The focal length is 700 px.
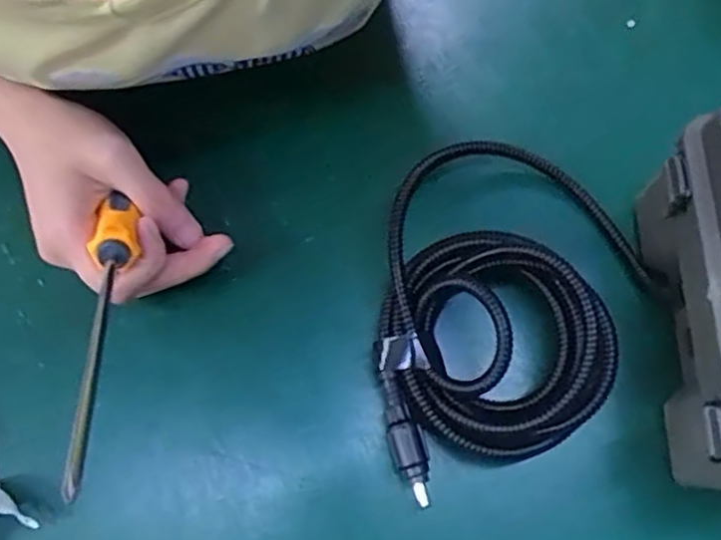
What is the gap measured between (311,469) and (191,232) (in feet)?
0.448

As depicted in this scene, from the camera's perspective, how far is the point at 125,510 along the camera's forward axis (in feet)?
1.151

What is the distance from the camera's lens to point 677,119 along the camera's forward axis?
41.1cm

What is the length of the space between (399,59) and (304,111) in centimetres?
6.7

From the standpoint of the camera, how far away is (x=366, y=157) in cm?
41.6

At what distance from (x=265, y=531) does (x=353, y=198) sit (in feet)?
0.607

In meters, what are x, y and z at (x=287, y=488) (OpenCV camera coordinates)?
(-0.037, 0.112, 0.362)

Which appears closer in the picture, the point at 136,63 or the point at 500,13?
the point at 136,63

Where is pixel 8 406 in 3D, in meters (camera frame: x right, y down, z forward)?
(-0.181, 0.070, 0.367)

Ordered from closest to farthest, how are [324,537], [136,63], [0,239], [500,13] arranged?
[136,63] < [324,537] < [0,239] < [500,13]

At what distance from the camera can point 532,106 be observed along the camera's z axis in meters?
0.421

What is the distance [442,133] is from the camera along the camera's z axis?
16.45 inches

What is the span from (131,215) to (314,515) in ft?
0.576

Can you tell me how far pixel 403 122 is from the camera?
42.2cm

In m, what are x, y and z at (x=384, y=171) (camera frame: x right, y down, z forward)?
(0.014, -0.057, 0.412)

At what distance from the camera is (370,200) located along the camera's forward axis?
405 mm

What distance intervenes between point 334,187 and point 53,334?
173 millimetres

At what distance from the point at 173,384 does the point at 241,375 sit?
0.035 m

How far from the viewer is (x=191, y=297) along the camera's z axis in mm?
386

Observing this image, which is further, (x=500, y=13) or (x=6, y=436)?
(x=500, y=13)

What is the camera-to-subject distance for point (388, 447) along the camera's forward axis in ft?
1.208

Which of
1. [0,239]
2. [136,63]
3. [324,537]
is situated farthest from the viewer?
[0,239]

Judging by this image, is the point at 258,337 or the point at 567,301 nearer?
the point at 567,301
